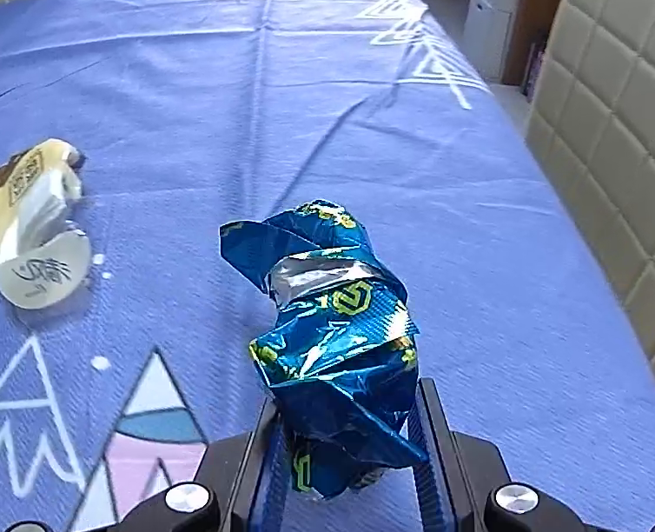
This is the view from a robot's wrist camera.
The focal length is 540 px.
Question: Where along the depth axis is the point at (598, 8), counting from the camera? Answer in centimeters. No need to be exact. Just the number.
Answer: 41

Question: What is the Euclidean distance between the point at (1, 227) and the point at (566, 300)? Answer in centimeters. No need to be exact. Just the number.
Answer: 23

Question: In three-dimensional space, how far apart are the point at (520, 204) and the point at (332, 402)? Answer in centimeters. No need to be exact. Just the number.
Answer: 18

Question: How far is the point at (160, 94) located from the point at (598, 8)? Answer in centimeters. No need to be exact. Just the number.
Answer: 39

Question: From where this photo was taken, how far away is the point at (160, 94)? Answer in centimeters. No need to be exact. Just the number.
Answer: 30

